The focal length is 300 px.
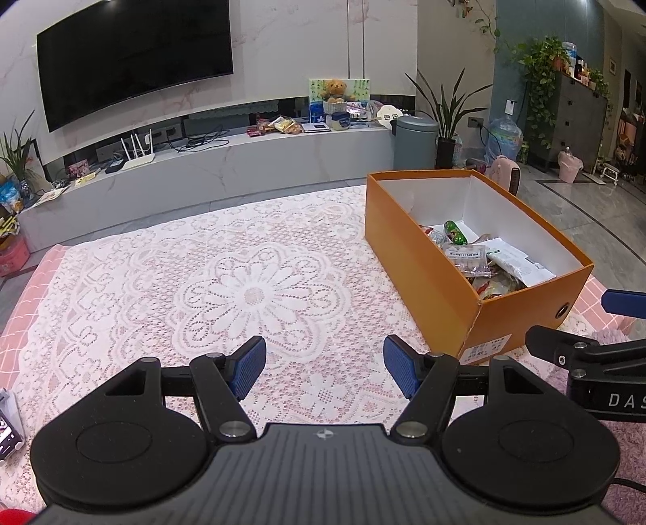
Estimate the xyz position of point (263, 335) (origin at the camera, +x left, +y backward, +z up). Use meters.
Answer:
(0.073, -0.350, -0.078)

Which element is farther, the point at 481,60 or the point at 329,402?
the point at 481,60

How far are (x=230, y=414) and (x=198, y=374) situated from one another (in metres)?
0.024

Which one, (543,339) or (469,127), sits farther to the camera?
(469,127)

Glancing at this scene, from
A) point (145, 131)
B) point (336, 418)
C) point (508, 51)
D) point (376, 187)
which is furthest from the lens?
point (508, 51)

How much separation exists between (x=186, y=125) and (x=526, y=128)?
105.45 inches

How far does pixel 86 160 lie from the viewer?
1.356 meters

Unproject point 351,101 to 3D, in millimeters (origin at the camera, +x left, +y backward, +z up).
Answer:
(-162, -1627, 1026)

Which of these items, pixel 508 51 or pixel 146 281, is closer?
pixel 146 281

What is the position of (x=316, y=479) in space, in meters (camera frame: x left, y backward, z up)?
(0.002, -0.047, -0.040)

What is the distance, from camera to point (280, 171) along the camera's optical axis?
157.2 centimetres

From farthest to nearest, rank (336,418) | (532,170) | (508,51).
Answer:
(532,170) > (508,51) > (336,418)

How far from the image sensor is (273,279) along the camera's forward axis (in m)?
0.431

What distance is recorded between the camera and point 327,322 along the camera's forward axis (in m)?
0.367

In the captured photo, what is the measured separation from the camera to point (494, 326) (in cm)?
25.5

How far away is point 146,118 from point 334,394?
1.804 m

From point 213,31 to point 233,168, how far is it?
2.597 ft

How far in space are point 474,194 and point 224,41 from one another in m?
1.480

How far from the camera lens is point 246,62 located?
4.445 ft

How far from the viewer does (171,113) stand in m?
1.398

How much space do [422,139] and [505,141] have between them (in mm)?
1002

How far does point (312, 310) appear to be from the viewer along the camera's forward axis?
0.383 m

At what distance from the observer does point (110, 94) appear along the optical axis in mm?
1111
